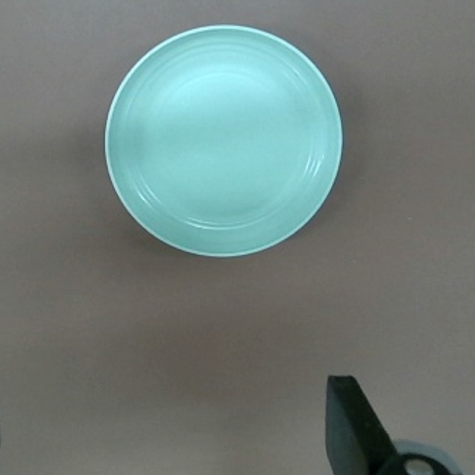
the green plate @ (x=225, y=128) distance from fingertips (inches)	13.3
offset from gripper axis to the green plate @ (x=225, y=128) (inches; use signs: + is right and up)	1.3, 3.0
